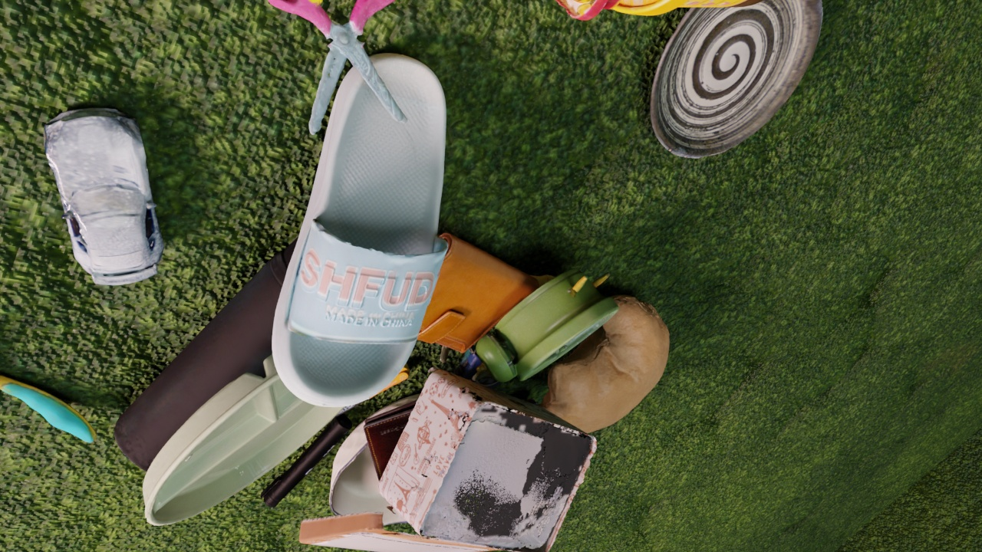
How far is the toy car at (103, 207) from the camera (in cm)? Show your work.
Endpoints: (82, 109), (130, 283)
Physical span ≈ 11.6 cm
Span in the image = sqrt((130 - 82)^2 + (283 - 109)^2) = 180 px
Focal length ≈ 700 px
Distance = focal length * physical span / span in the image = 700 * 11.6 / 180 = 45.1 cm
